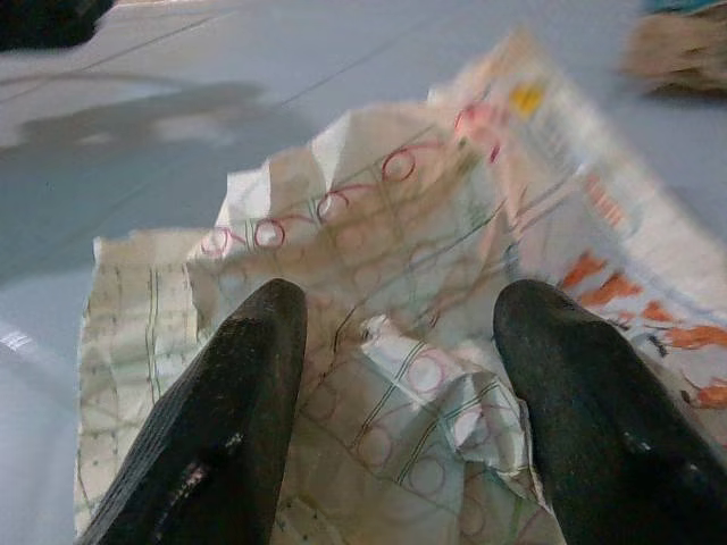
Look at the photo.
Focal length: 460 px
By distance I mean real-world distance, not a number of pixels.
range point 404,489 to point 109,390:
6.7 cm
sensor-to-point 282,225 distance:
10.7 cm
Distance (point 180,315, point 282,225):
3.4 cm
distance camera to point 404,489:
8.7 cm
point 180,315 z distance from camera:
11.3 cm
additional distance point 357,239 beyond point 264,320:
3.6 cm
